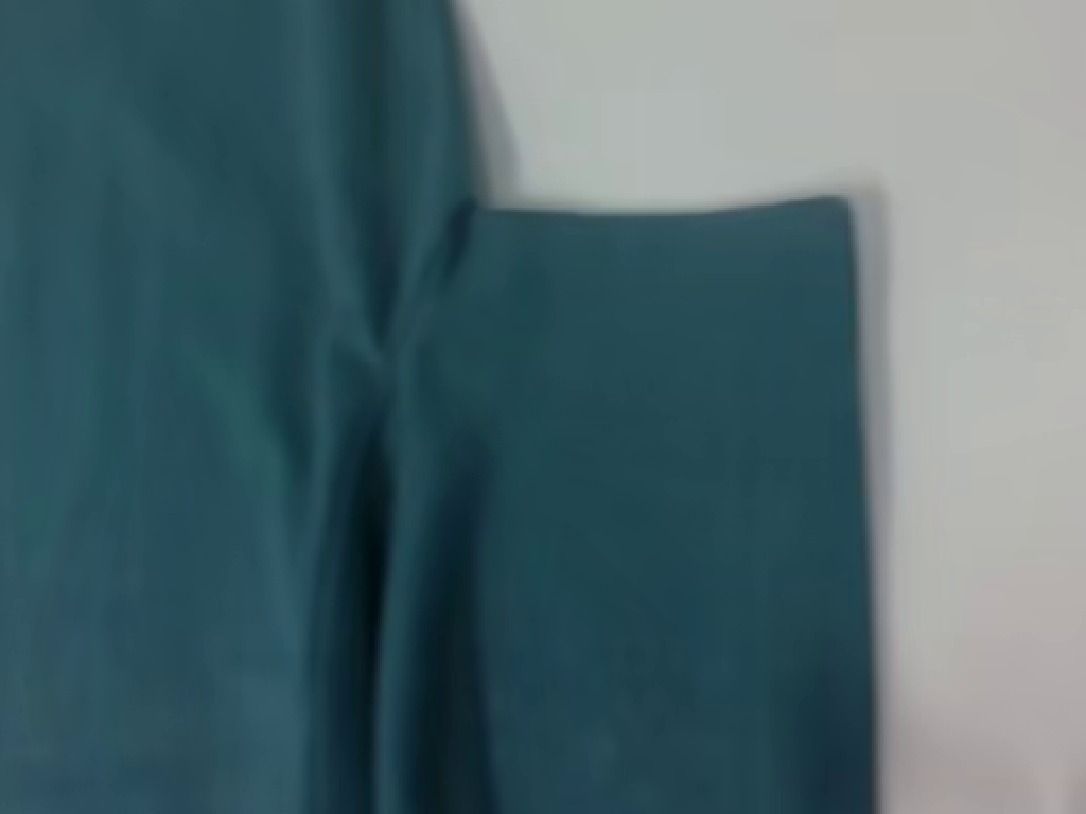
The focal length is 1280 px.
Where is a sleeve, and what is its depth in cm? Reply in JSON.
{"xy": [626, 611], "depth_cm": 23.4}
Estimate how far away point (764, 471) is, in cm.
22.7
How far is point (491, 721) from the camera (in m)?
0.24
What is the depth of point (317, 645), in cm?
25.9
